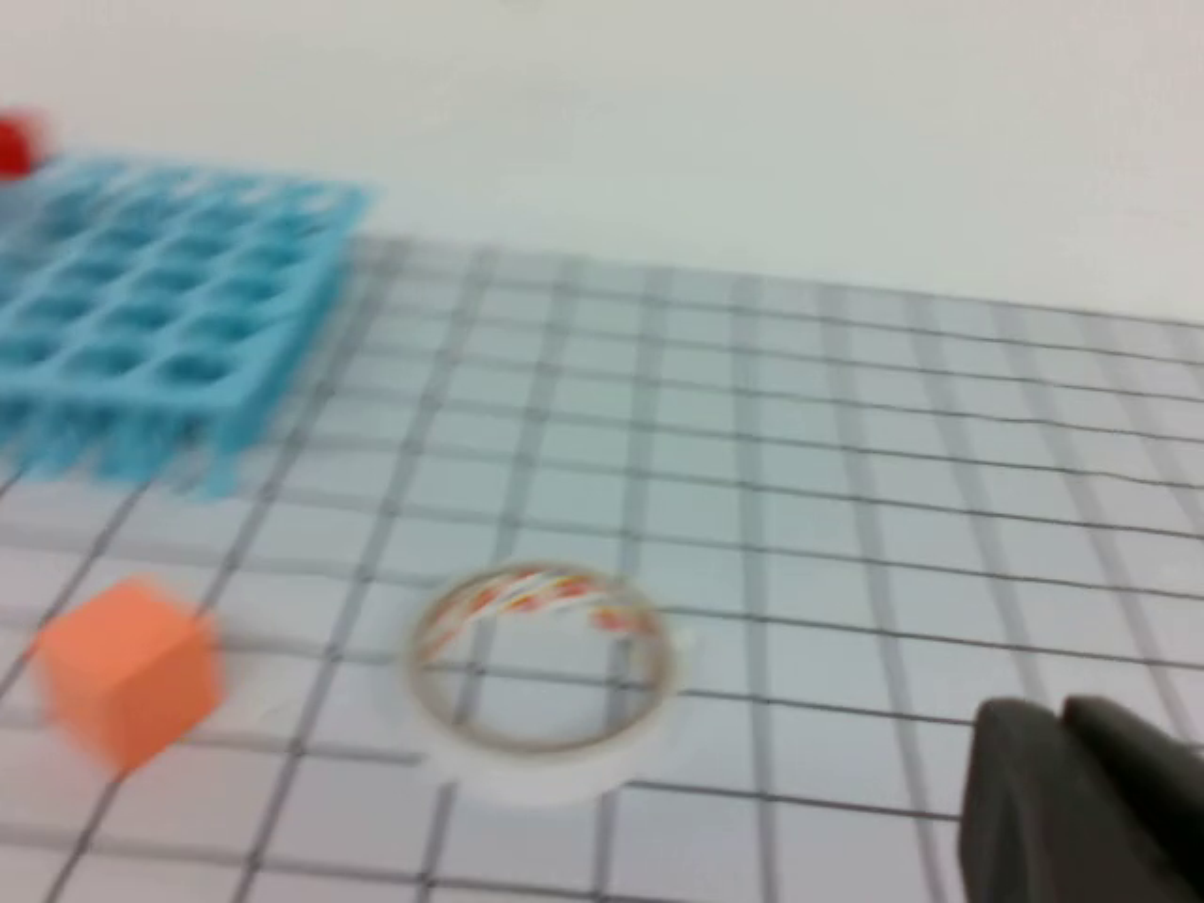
For a two-finger grasp, how wide is the orange cube (mm)? Answer in JSON.

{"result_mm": 53}

